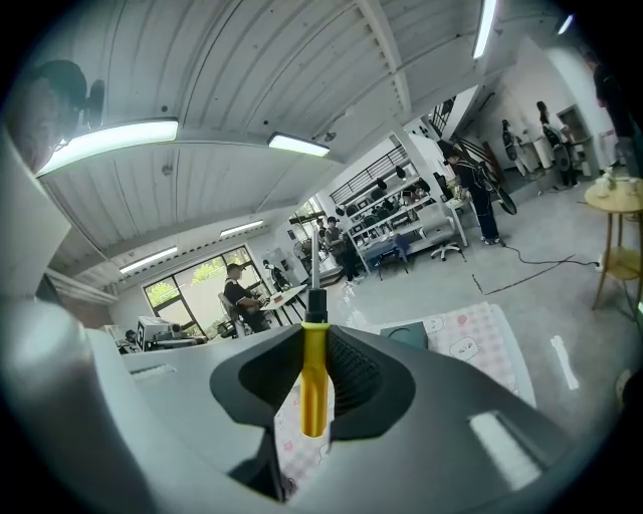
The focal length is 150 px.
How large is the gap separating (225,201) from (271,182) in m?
1.021

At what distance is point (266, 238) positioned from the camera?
18.121ft

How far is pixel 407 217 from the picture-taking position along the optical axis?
10.840 feet

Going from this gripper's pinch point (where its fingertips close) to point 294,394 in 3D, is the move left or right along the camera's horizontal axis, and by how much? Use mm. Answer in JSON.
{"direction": "left", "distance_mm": 81}

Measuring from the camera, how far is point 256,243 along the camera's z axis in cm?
526.4

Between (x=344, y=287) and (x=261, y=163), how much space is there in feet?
10.289

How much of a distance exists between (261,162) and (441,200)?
3410 mm

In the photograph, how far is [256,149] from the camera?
184.9cm

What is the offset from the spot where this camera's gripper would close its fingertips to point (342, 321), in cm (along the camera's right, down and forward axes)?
(38.4, 103.5, 221.5)

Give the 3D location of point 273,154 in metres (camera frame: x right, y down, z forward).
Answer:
(-0.726, -1.626, 2.171)

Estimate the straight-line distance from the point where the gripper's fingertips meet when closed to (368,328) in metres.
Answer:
0.639

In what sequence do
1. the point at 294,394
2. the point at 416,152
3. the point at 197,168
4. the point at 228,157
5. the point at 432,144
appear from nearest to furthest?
the point at 294,394 < the point at 197,168 < the point at 228,157 < the point at 416,152 < the point at 432,144

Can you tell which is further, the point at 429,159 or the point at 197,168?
the point at 429,159

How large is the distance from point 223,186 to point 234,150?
0.771 metres

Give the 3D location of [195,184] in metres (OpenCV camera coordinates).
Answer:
(-1.765, -1.004, 1.727)

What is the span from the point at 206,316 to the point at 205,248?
7.100 feet

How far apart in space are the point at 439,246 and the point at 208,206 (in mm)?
4413

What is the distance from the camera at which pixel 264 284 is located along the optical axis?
5.217 meters

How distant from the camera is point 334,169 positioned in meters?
3.527

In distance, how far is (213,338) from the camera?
3.876 m

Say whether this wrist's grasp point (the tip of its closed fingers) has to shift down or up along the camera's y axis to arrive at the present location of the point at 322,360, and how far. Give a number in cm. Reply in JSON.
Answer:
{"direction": "down", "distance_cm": 2.6}

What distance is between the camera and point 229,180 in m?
2.140

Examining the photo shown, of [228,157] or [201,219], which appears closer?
[228,157]

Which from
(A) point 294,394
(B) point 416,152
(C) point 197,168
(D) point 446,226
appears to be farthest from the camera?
(B) point 416,152

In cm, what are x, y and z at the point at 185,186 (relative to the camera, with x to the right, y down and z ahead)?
(-185.5, -94.8, 162.2)

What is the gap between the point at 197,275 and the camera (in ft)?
13.406

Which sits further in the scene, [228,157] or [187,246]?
[187,246]
